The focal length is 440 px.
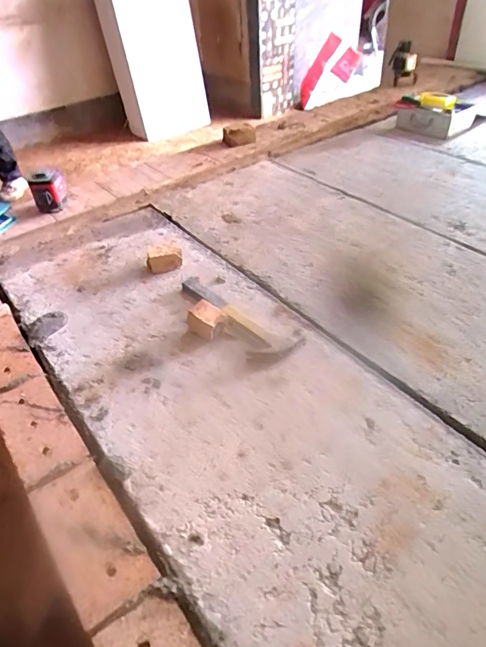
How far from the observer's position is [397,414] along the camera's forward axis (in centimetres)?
79.7

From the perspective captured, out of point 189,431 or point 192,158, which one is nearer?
point 189,431

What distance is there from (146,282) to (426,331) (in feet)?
2.181

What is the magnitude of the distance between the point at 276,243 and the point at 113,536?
0.841 metres

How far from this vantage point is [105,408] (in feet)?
2.713

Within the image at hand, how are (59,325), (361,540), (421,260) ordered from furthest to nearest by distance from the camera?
(421,260) > (59,325) > (361,540)

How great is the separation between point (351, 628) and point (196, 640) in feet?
0.640

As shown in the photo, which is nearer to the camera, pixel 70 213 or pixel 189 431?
pixel 189 431

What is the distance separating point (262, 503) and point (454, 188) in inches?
49.03

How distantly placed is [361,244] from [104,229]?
744mm

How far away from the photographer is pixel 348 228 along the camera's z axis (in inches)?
50.39

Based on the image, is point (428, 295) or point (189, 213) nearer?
point (428, 295)

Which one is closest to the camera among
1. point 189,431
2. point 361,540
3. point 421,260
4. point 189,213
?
point 361,540

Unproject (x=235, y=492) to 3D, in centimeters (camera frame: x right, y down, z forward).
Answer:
(-1.1, 26.3, 69.0)

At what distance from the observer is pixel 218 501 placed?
0.683 metres

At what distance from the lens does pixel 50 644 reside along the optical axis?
111.9 centimetres

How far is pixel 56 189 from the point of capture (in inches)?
54.67

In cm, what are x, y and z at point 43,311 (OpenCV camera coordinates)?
(-47.4, -2.8, 105.6)

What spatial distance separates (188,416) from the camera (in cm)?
80.2

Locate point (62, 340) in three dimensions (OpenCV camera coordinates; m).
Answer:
(-0.399, 0.037, 0.980)

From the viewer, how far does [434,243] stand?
1.202 meters

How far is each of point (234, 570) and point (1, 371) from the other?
24.11 inches

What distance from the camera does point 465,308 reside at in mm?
1008
